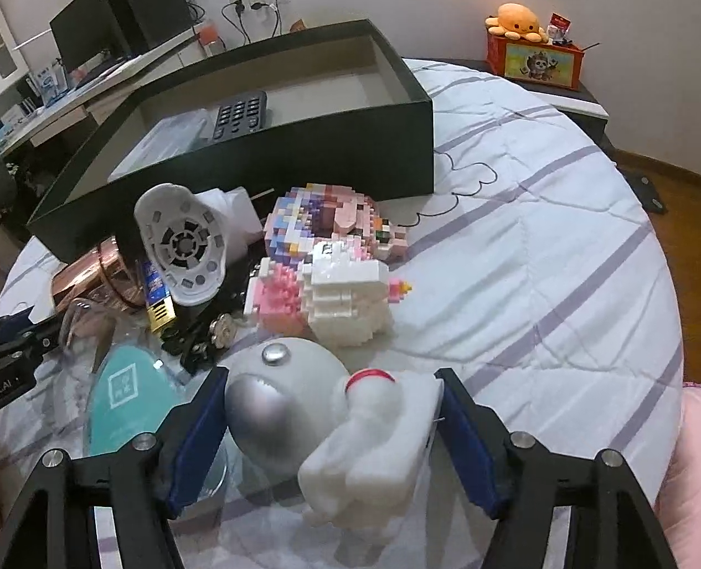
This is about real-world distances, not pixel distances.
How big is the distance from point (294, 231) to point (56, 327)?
15.2 centimetres

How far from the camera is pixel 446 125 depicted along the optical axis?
0.219 m

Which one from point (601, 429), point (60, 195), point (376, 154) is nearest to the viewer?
point (601, 429)

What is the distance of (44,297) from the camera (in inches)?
7.52

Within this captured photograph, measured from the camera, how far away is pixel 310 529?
3.72 inches

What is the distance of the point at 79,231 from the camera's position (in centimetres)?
17.4

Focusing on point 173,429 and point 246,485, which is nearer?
point 173,429

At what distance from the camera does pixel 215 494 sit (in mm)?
105

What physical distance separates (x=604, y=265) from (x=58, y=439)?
0.301 m

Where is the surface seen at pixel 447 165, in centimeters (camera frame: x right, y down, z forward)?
(5.9, -7.2, 19.3)

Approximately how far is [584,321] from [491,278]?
0.048 meters

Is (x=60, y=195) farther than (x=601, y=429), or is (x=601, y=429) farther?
(x=60, y=195)

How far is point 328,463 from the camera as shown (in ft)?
0.250

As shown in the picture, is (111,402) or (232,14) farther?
(232,14)

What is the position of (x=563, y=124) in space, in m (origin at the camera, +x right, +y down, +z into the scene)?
(0.170, -0.126, 0.210)

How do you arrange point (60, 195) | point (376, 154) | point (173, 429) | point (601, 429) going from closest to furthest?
point (173, 429) → point (601, 429) → point (376, 154) → point (60, 195)

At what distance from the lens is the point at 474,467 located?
0.073 metres

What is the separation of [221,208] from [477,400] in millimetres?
133

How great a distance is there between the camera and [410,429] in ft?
0.272

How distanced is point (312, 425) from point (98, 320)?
12.3 cm

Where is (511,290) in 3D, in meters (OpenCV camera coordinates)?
(0.070, 0.003, 0.137)

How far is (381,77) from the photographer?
28.5cm
